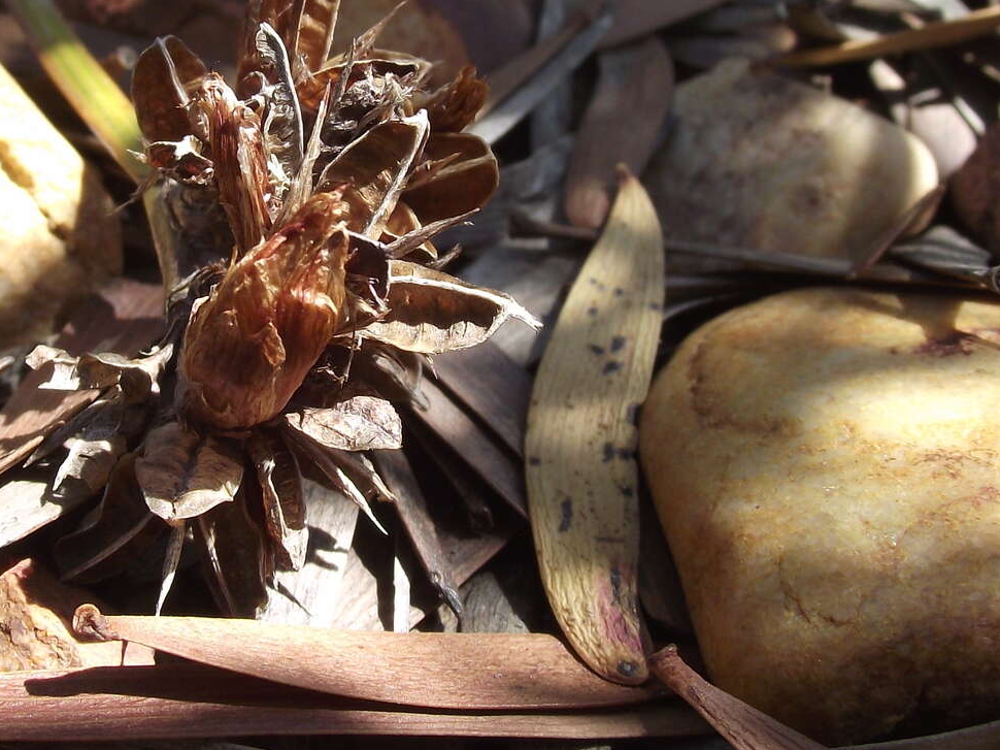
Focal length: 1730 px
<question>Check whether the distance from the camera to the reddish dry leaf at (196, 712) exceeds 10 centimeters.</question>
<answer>Yes.</answer>
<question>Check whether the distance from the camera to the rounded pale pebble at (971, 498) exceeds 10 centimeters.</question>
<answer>Yes.</answer>
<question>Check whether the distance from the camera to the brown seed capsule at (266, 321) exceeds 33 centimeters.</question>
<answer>No.</answer>
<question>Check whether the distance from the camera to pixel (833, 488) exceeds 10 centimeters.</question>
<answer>Yes.</answer>
